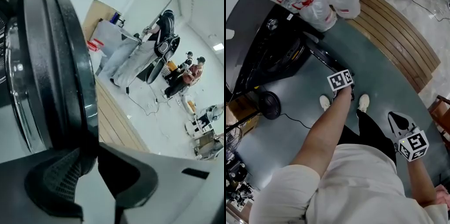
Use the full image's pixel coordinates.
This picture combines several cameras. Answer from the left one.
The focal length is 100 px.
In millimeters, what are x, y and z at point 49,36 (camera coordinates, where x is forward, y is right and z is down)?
(54, -48, -62)

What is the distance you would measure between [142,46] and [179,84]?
2.046 meters

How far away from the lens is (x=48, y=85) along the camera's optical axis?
6.7 centimetres

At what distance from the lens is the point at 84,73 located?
72 mm

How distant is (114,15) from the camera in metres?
1.002

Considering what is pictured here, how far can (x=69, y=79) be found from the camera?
0.070 metres

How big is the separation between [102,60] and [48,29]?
1.397 meters

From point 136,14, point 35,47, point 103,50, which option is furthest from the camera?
point 136,14

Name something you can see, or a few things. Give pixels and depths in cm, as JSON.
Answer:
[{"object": "round door", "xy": [54, 62], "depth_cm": 6.2}]

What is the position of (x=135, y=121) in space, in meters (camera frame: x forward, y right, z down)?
(1.586, 0.365, 0.151)

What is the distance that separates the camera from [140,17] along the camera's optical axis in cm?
165.0

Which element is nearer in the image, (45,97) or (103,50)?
(45,97)

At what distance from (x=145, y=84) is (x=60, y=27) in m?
2.728

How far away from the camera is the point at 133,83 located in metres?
2.160

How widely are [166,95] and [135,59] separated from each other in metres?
2.098

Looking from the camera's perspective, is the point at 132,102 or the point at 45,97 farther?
the point at 132,102

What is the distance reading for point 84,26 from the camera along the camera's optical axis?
0.953m

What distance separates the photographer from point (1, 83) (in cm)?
27.0
